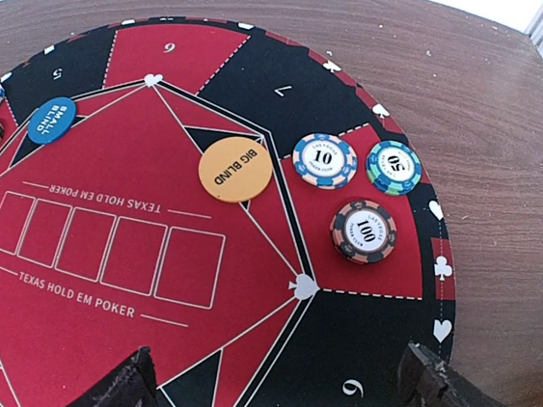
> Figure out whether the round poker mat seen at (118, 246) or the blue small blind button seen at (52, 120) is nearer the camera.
the round poker mat
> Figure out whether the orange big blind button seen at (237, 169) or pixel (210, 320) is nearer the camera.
pixel (210, 320)
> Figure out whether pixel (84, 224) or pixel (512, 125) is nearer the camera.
pixel (84, 224)
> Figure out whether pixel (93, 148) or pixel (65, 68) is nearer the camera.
pixel (93, 148)
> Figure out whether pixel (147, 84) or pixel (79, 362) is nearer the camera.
pixel (79, 362)
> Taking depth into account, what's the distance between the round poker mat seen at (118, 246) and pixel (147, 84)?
139mm
